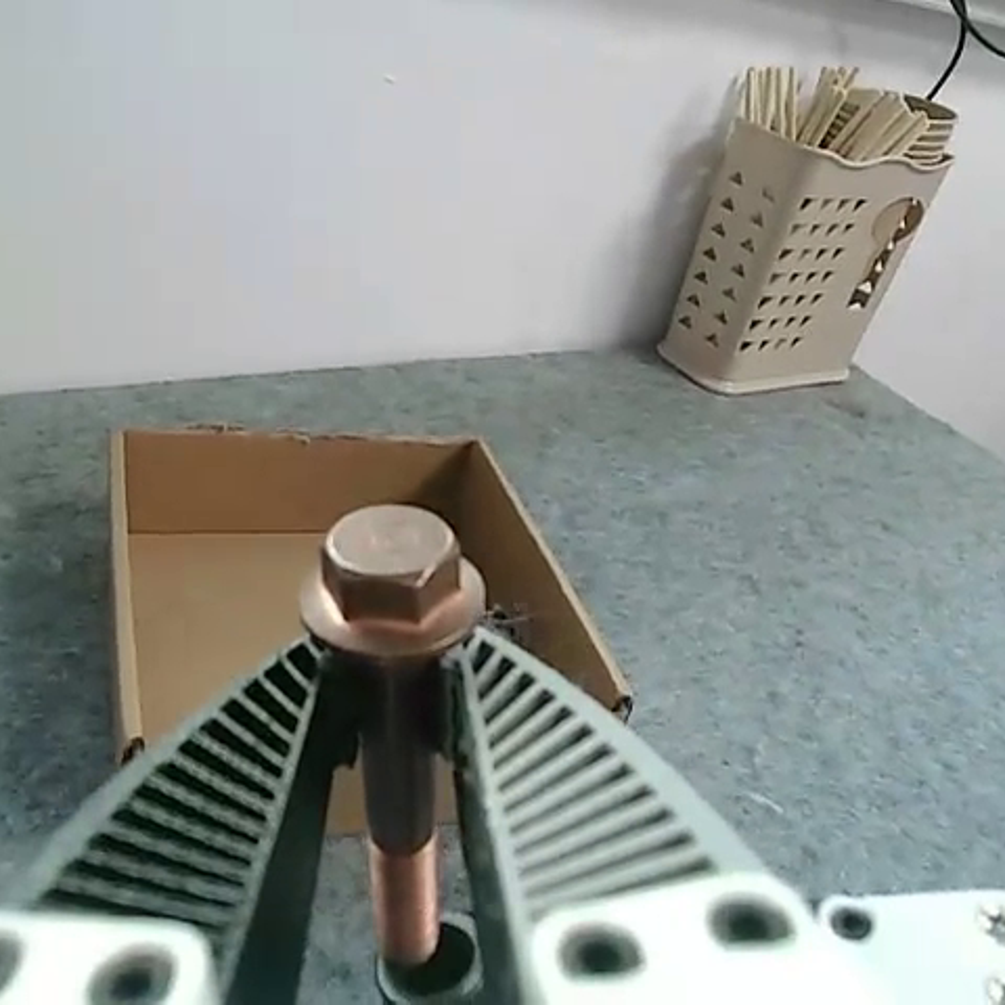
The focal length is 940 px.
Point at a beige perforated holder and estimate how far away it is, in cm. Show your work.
Pixel: (805, 262)
Endpoints: (760, 390), (837, 157)
Size in the image = sqrt((837 - 760)^2 + (390 - 157)^2) = 245 px
Physical size: about 15.4 cm
Depth = focal length * physical size / size in the image = 940 * 15.4 / 245 = 59.1 cm
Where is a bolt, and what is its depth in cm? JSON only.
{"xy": [392, 578], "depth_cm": 10.8}
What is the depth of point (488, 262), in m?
0.551
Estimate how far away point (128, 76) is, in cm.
39.6
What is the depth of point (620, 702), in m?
0.294
